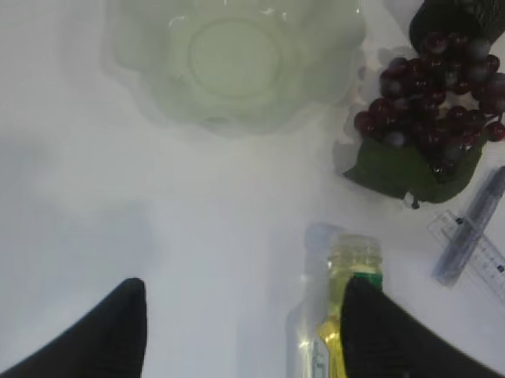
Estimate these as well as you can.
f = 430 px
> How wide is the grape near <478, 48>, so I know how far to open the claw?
~21 mm.
